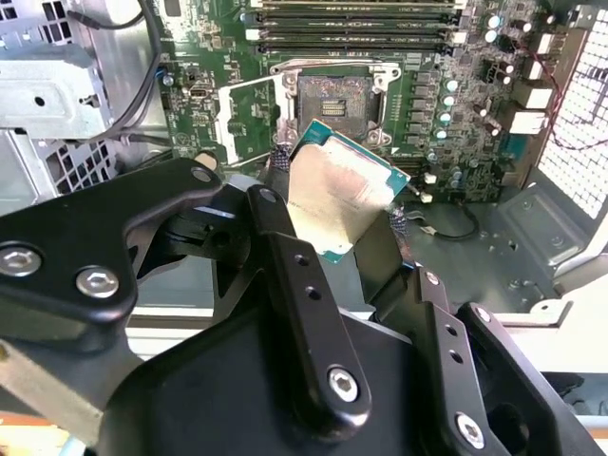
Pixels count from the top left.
Say how far the cpu cover at pixel column 249, row 119 is from pixel column 356, row 107.
Around 9.0cm
Compute the depth of pixel column 120, row 318 in camera coordinates.
Around 6.1cm
Work out how far pixel column 355, row 397 is from the camera's viewpoint.
Around 6.1cm
camera to the cpu cover at pixel column 249, row 119 distance pls
Around 32.0cm
Work out whether pixel column 207, row 195 or pixel column 356, row 107 is the more distant one.
Pixel column 356, row 107
What's the depth to pixel column 563, row 128?
Around 26.9cm
How far does the camera sit from pixel column 312, row 306?
Around 7.5cm
